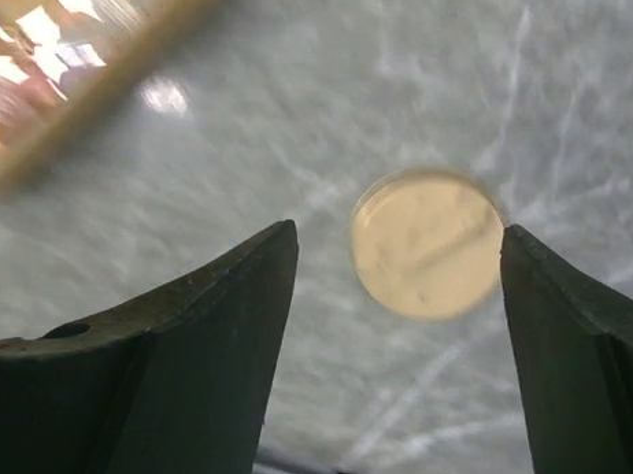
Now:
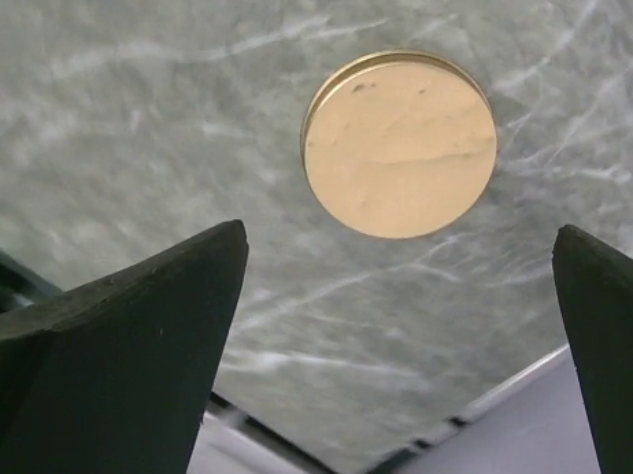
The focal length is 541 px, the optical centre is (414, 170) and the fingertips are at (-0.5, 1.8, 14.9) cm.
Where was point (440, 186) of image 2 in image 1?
[469, 260]
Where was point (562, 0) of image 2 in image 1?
[489, 85]
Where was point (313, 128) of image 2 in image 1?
[357, 259]
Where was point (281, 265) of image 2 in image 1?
[389, 365]
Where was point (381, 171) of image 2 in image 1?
[420, 268]
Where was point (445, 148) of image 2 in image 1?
[457, 230]
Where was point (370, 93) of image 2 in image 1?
[383, 218]
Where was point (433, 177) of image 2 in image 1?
[460, 256]
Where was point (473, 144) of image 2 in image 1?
[476, 218]
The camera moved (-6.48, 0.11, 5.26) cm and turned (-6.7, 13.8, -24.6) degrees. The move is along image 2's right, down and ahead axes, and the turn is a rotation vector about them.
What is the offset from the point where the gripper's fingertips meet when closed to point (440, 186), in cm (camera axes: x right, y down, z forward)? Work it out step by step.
In image 1: (469, 260)
Lens distortion: small
Without the rotation = (469, 260) rotated by (6.7, -13.8, 24.6) degrees = (313, 185)
Shift in x = 313 - 440 = -127 px
Pixels from centre = 313 - 414 = -101 px
Depth = (focal length × move right - pixels from centre × move ahead) / shift = (541 × (-6.48) - (-101) × 5.26) / (-127) = (-3505.68 - (-531.26)) / (-127) = -2974.42 / (-127) = 23.4 cm
Right of the camera = (x - centre x) × depth / focal length = (440 - 414) × 23.4 / 541 = 1.1 cm
Down from the camera = (y - centre y) × depth / focal length = (186 - 170) × 23.4 / 541 = 0.7 cm
From the fingertips = (right, down, depth) - fingertips = (1.1, 0.7, 23.4) - (-0.5, 1.8, 14.9) = (1.6, -1.1, 8.5) cm
Between the fingers? no
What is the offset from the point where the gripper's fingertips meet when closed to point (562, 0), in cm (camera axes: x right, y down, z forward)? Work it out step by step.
In image 1: (489, 85)
Lens distortion: small
Without the rotation = (489, 85) rotated by (6.7, -13.8, 24.6) degrees = (405, 34)
Shift in x = 405 - 562 = -157 px
Pixels from centre = 405 - 414 = -9 px
Depth = (focal length × move right - pixels from centre × move ahead) / shift = (541 × (-6.48) - (-9) × 5.26) / (-157) = (-3505.68 - (-47.34)) / (-157) = -3458.34 / (-157) = 22.0 cm
Right of the camera = (x - centre x) × depth / focal length = (562 - 414) × 22.0 / 541 = 6.0 cm
Down from the camera = (y - centre y) × depth / focal length = (0 - 170) × 22.0 / 541 = -6.9 cm
From the fingertips = (right, down, depth) - fingertips = (6.0, -6.9, 22.0) - (-0.5, 1.8, 14.9) = (6.5, -8.7, 7.1) cm
Between the fingers? no
